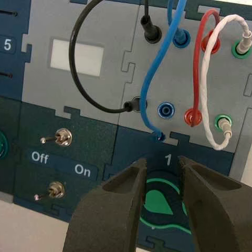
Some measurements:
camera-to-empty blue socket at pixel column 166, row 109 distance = 17.9 centimeters
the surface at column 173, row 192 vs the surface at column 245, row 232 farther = the surface at column 173, row 192
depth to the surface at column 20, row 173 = 23.7 centimeters
